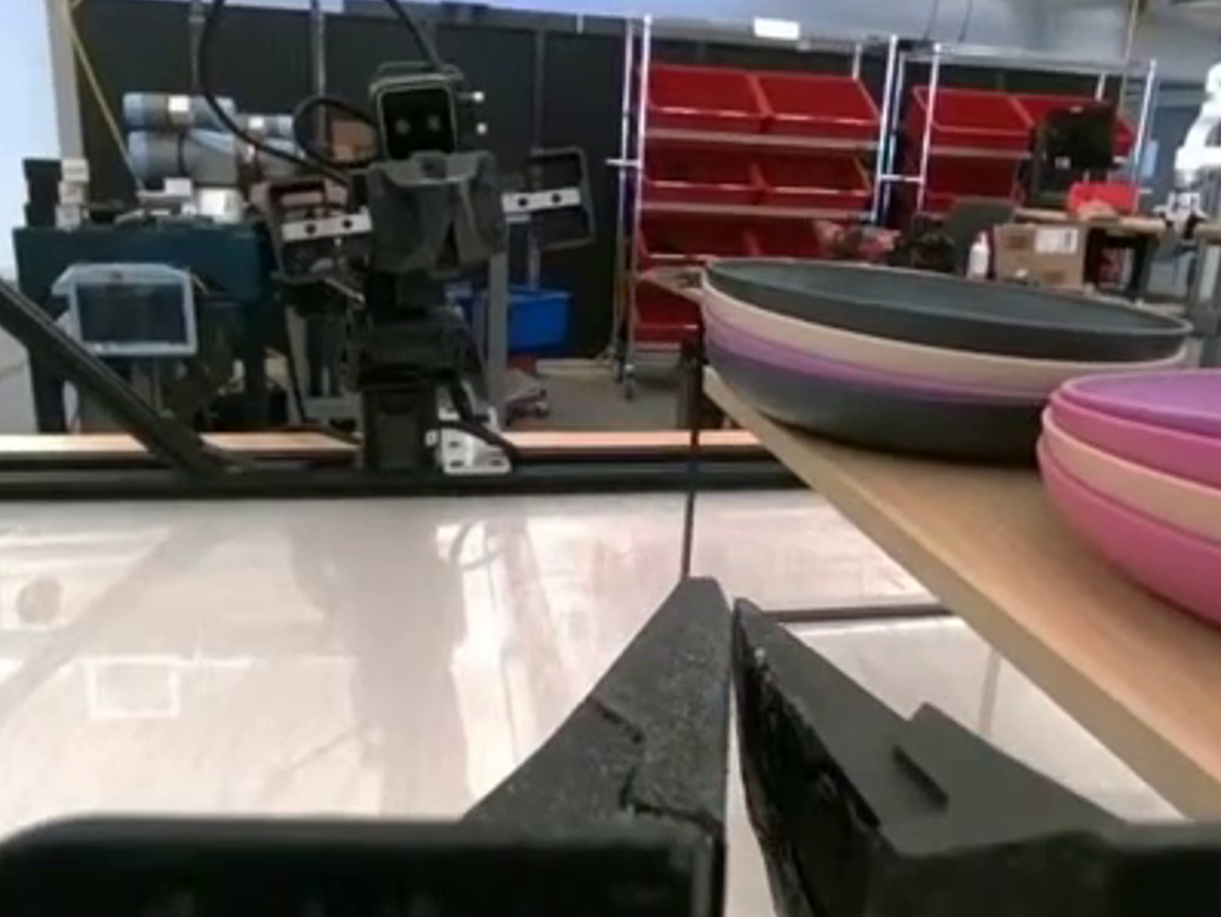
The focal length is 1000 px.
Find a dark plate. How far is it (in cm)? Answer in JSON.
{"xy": [1084, 335], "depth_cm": 32.7}
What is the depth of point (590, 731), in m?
0.070
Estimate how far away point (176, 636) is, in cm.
50.4
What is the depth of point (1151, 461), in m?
0.230
